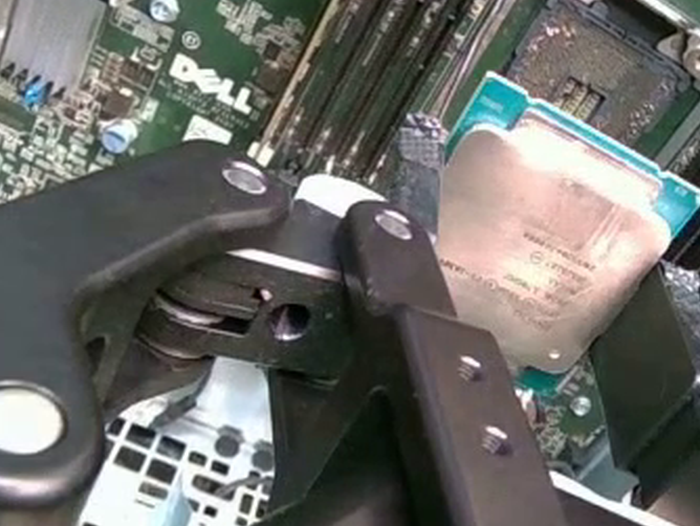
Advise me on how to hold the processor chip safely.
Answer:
By its edges, without touching the contacts.
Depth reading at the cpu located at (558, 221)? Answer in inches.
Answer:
5.4 inches.
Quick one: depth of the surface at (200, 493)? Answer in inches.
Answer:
13.7 inches.
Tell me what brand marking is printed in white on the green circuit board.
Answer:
The board has the word "DELL" printed on it in white.
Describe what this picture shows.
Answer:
A black robotic gripper is near a processor chip with a metal lid, above a green Dell circuit board with an empty socket and memory slots.
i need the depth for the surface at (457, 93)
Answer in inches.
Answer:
10.2 inches.
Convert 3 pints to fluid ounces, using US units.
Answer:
3 US pints equal 48 US fluid ounces.
